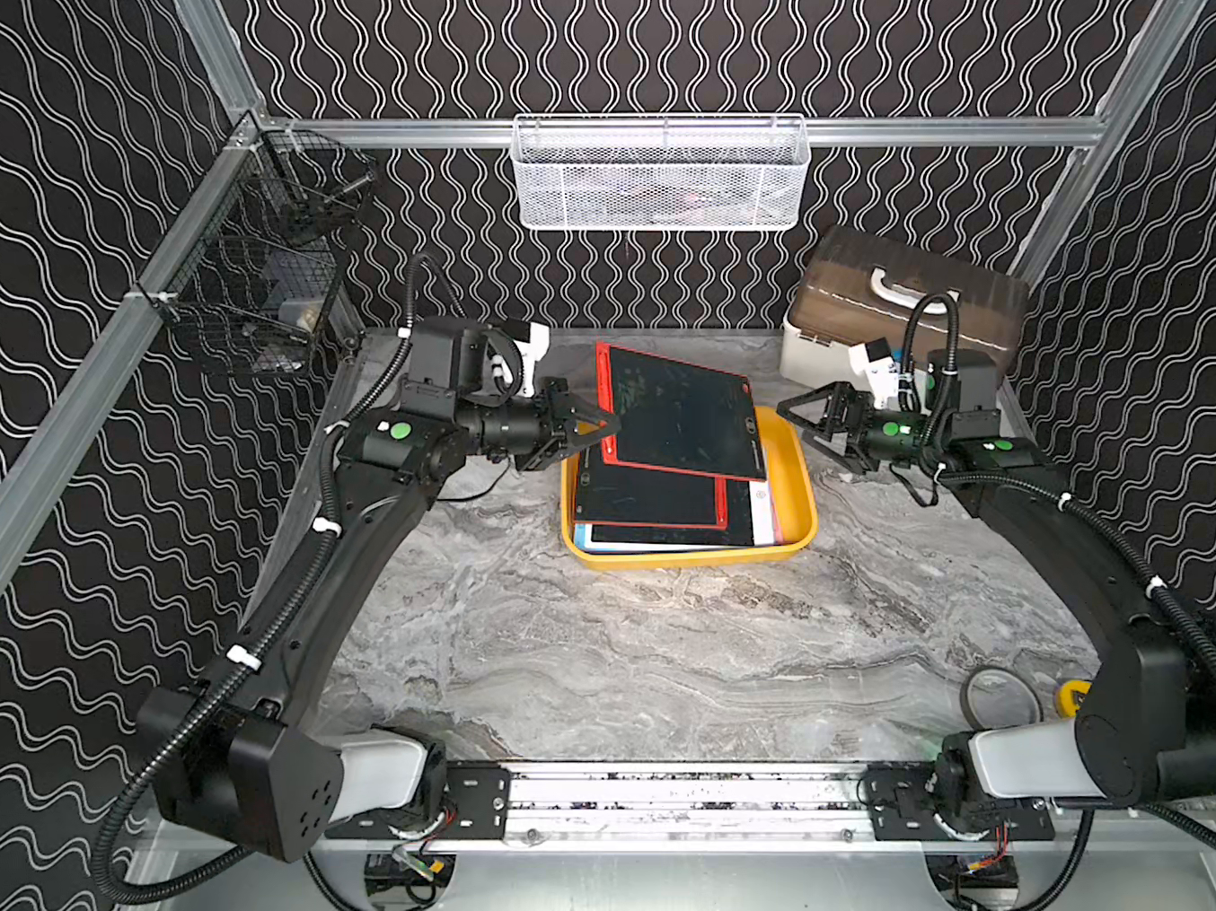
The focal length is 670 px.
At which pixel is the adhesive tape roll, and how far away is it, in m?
(992, 696), 0.834 m
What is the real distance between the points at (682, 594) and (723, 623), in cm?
6.6
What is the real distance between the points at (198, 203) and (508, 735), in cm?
74.9
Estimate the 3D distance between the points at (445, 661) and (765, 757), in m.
0.41
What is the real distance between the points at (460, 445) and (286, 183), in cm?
67.4
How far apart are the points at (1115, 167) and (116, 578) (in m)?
1.36
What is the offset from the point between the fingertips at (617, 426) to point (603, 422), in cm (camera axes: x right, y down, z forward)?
-1.5, -0.5, -0.4
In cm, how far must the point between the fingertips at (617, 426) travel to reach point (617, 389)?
4.8
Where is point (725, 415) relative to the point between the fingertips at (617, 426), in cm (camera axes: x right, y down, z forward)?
12.7, -1.1, 10.1
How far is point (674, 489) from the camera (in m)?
0.98
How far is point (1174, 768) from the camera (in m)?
0.43
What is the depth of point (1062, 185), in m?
1.02
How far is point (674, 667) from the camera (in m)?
0.86
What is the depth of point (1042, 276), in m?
1.12
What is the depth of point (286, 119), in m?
0.94
